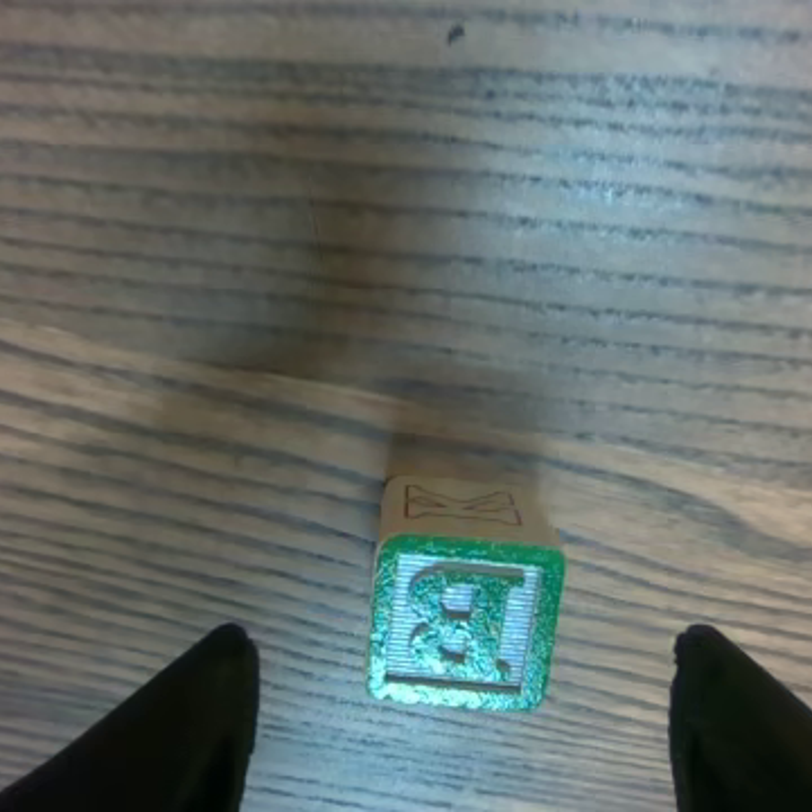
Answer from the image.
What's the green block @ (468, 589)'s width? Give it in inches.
1.1
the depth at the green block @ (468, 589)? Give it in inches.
4.5
